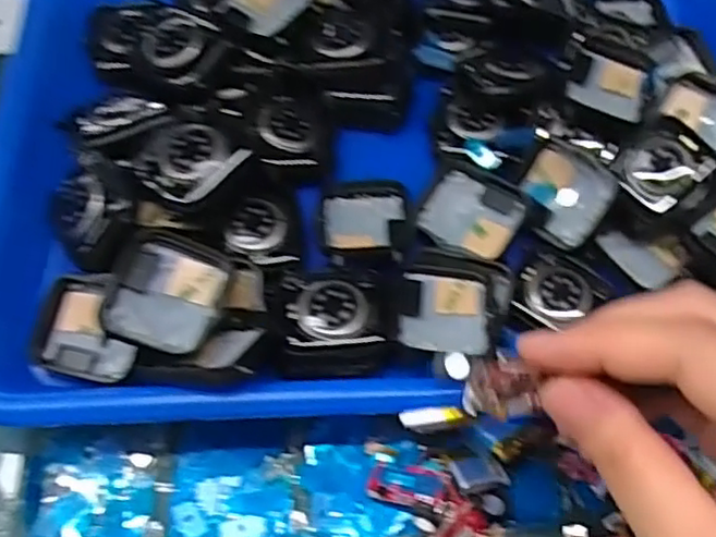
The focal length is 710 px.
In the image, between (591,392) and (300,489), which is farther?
(300,489)

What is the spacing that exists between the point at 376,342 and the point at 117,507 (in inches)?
4.32

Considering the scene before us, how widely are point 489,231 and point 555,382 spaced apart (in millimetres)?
116

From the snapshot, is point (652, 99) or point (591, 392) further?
point (652, 99)

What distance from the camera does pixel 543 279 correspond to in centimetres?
26.9

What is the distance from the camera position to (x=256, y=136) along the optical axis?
289 millimetres

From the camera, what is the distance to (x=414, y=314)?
26.0 centimetres

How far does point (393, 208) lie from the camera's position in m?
0.29

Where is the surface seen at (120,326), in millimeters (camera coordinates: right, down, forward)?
(-79, 20, 248)

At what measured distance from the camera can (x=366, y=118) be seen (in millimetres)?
308

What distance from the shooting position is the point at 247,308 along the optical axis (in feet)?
0.86

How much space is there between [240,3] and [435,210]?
12.7 cm

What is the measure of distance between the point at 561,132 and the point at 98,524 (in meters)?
0.23

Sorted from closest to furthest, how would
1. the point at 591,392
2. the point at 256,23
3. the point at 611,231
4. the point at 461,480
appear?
the point at 591,392 → the point at 461,480 → the point at 611,231 → the point at 256,23

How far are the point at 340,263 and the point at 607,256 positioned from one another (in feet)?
0.35

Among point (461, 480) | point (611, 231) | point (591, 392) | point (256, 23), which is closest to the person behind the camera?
point (591, 392)

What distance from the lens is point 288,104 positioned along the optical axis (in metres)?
0.31

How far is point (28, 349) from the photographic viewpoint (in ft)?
0.88

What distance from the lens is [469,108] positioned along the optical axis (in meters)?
0.31

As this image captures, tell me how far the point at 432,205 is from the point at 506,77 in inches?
2.60

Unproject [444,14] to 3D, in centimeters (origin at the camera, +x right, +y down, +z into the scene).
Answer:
(4.0, -11.5, 32.8)

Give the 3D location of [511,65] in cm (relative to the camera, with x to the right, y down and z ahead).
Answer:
(6.8, -8.9, 31.3)

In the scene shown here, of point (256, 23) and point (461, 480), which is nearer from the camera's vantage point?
point (461, 480)
